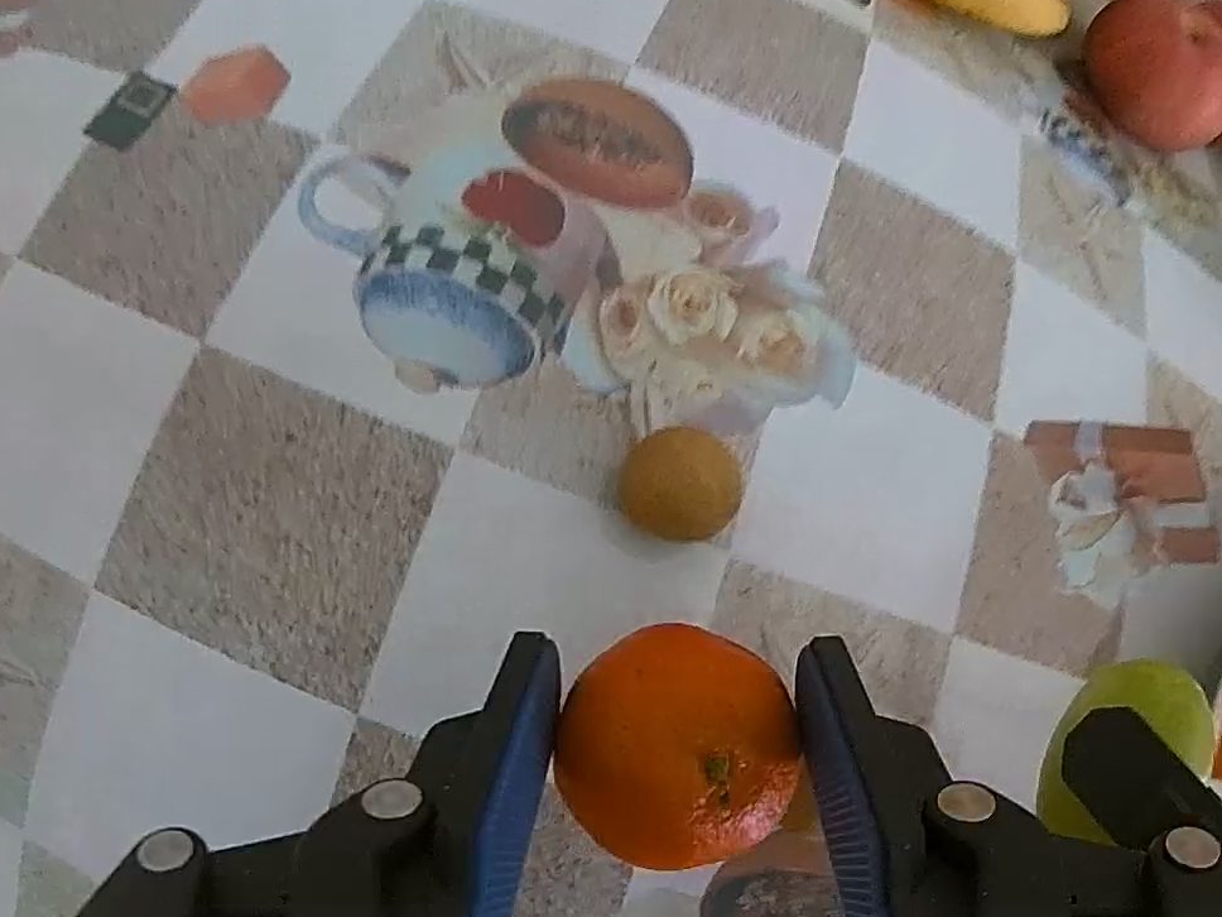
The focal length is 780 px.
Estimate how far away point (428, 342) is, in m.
0.172
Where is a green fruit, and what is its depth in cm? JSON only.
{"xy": [1156, 692], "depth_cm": 12.9}
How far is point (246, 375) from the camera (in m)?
0.157
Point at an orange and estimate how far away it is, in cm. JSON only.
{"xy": [679, 749], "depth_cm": 11.0}
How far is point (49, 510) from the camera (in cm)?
13.5
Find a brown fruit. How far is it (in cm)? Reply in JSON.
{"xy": [679, 480], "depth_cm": 16.0}
